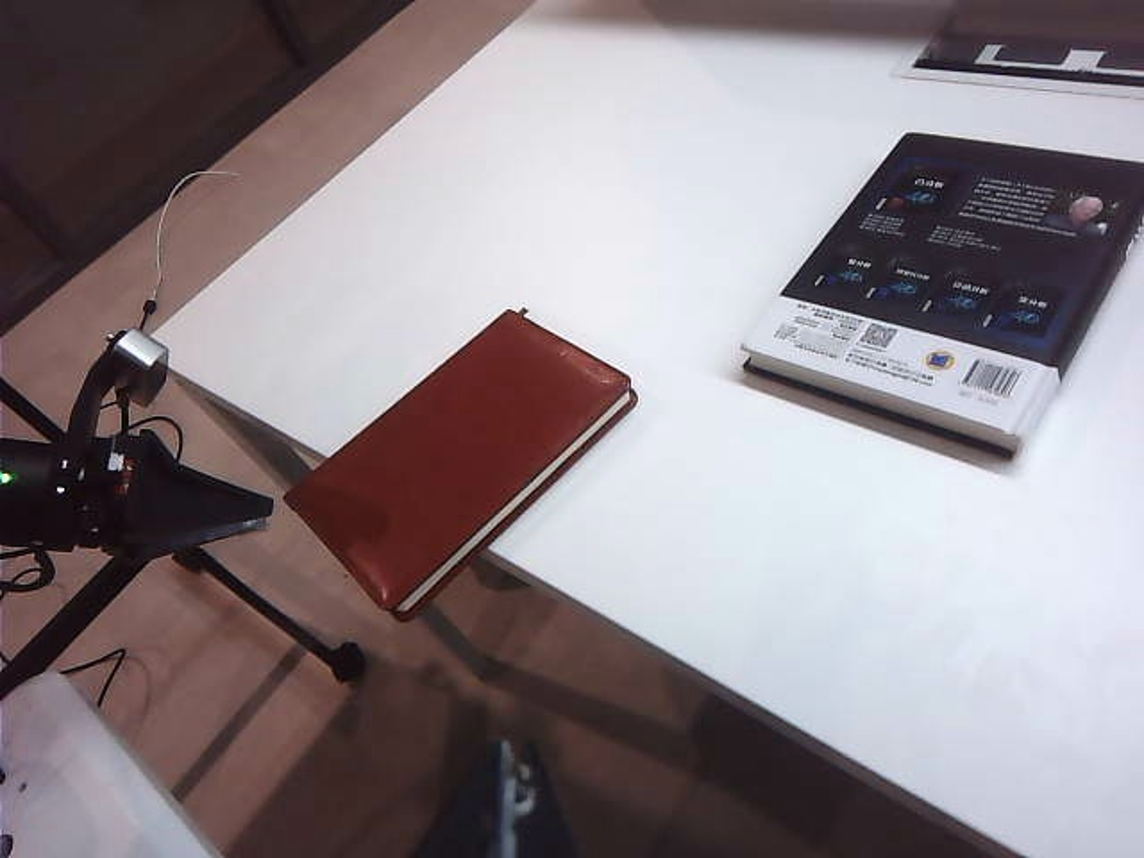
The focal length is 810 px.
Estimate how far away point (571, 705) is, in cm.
124.1
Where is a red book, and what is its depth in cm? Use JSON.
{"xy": [469, 458], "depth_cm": 54.7}
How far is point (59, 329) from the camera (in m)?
2.454
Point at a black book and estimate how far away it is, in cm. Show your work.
Location: (957, 269)
Opposite edges: (832, 227), (1095, 315)
Apparent size = sqrt((1095 - 832)^2 + (315 - 227)^2) = 277 px
Actual size: about 17.6 cm
Distance from the camera = focal length * actual size / apparent size = 810 * 17.6 / 277 = 51.5 cm
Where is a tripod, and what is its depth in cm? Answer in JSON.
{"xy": [279, 617], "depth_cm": 138.5}
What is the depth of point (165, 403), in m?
2.065
